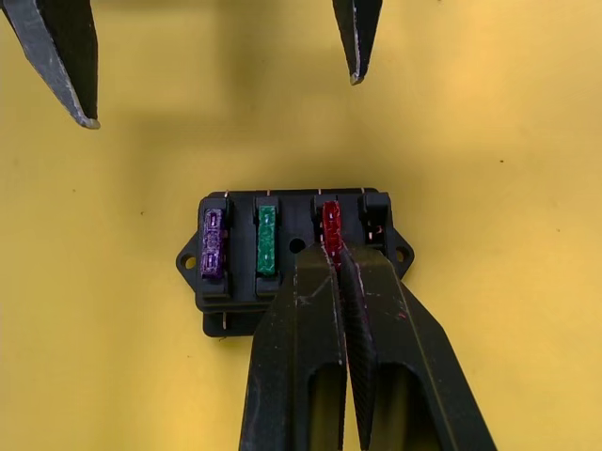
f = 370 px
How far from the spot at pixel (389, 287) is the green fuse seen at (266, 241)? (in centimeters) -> 5.6 centimeters or so.
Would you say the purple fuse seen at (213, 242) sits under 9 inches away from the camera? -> yes
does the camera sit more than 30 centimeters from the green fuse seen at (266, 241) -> no
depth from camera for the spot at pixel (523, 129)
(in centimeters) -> 15.0 centimeters.
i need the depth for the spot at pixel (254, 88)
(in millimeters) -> Roughly 153 millimeters.
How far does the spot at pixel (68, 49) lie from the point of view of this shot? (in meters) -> That's 0.093 meters.
